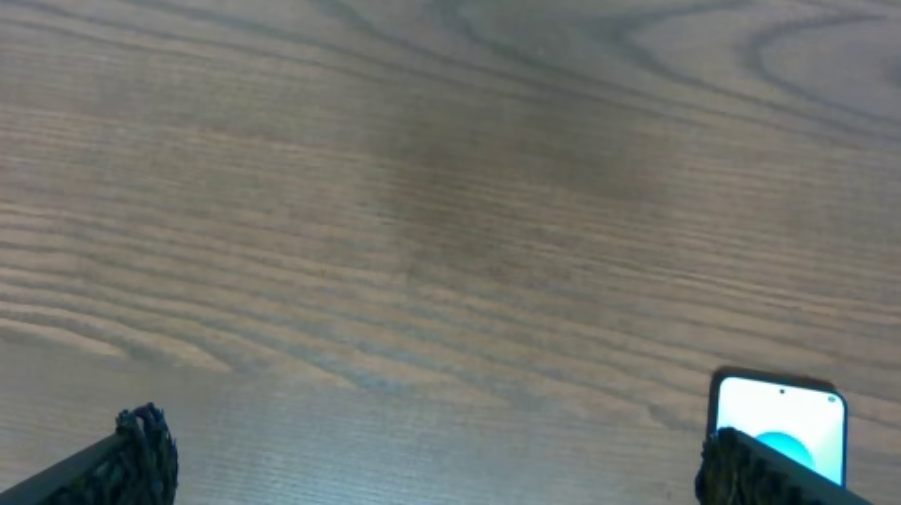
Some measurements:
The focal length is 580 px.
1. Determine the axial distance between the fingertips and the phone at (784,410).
0.183 m
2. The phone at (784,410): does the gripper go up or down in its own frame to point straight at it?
down
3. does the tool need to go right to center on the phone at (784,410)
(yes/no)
yes
